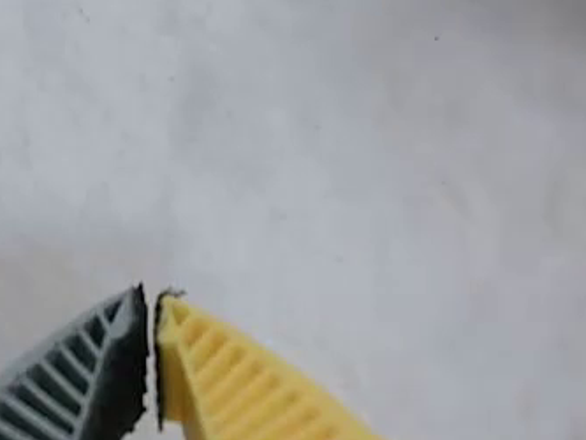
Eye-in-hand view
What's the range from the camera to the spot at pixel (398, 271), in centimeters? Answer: 15.8
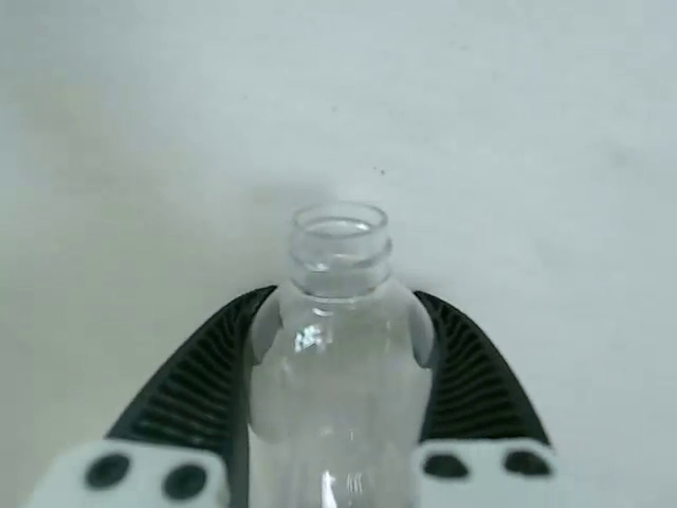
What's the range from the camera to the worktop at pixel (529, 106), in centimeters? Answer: 12.2
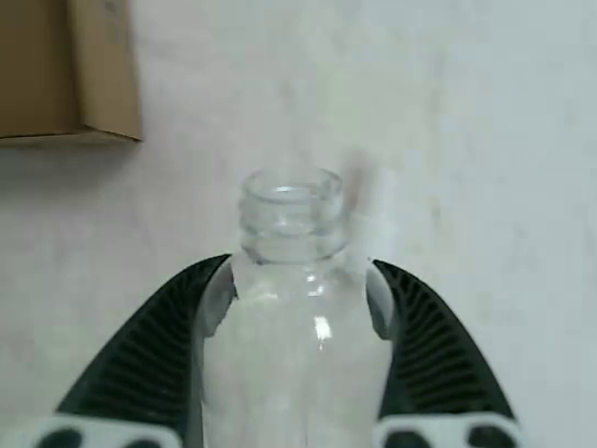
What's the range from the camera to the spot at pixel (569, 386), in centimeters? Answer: 23.6
